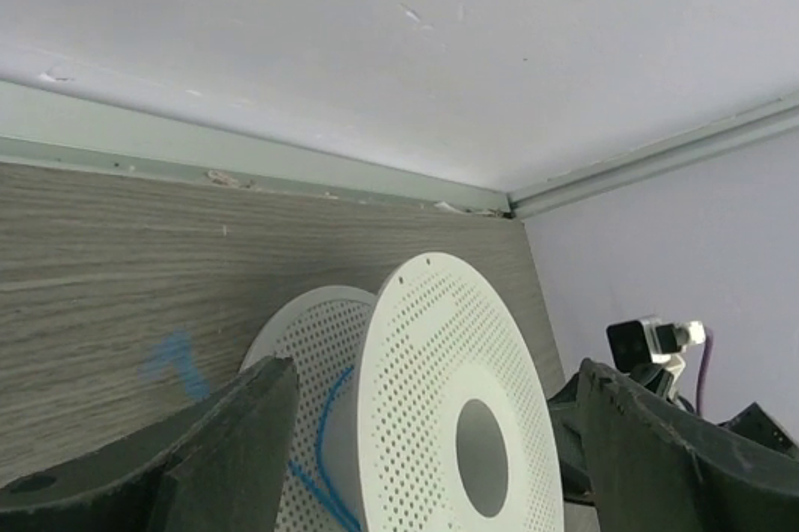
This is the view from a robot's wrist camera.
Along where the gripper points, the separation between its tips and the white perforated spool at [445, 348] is 3 inches.
